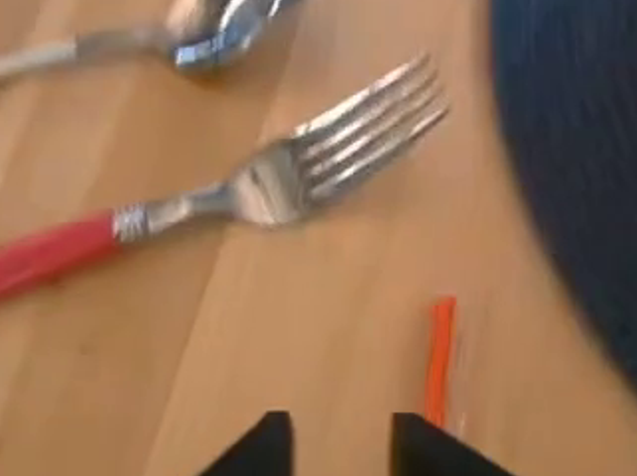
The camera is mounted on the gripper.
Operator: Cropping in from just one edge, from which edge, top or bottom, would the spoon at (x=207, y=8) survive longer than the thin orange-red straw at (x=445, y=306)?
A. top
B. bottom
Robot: B
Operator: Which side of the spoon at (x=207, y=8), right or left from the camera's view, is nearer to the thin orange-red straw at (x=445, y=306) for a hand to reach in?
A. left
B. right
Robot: B
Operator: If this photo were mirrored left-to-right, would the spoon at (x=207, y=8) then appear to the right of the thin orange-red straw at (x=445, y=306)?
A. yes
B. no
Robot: A
